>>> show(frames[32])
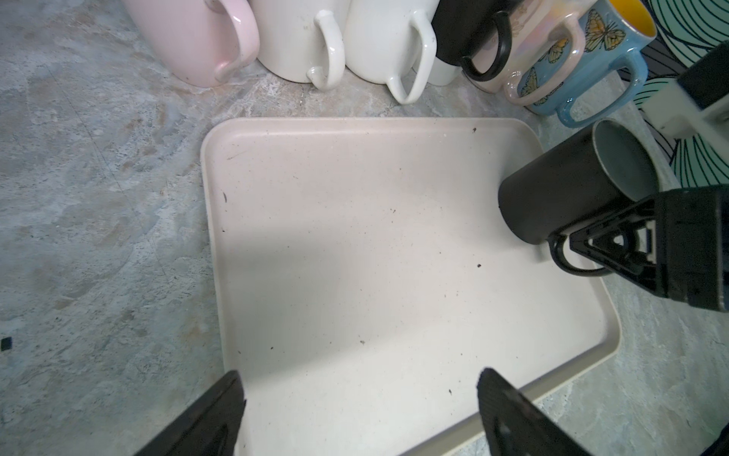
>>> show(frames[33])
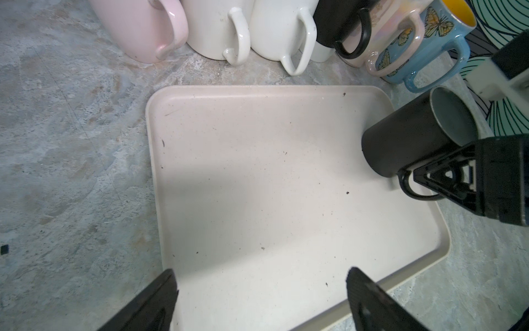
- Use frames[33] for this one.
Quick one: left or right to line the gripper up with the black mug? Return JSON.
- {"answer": "right"}
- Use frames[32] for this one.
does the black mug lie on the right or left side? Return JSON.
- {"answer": "right"}
